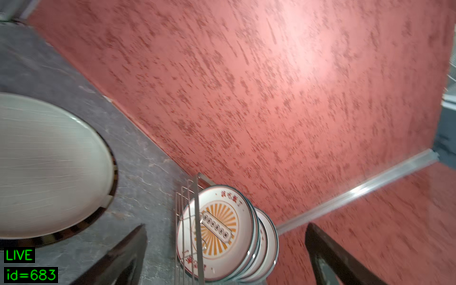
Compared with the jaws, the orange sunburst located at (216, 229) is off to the left.
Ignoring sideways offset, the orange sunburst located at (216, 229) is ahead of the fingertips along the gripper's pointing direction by 7.8 inches.
